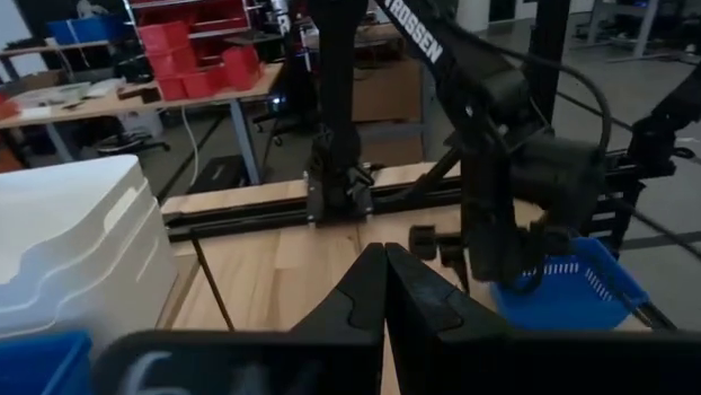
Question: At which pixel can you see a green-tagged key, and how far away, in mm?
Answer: The camera can't see the green-tagged key from here.

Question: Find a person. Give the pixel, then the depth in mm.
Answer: There isn't a person in this view.

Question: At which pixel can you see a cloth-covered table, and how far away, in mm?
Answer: I can't spot any cloth-covered table.

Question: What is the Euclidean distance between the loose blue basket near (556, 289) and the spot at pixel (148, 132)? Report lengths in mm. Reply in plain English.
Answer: Roughly 3933mm.

